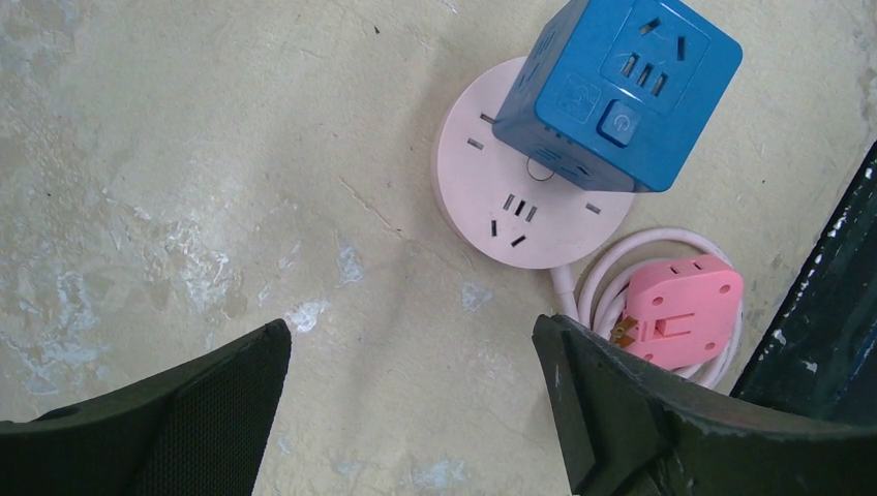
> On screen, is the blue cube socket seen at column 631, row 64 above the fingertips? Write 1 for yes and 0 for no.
1
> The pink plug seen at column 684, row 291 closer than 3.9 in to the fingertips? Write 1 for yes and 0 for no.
0
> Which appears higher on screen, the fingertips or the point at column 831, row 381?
the fingertips
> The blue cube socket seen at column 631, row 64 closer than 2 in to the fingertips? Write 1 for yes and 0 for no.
0
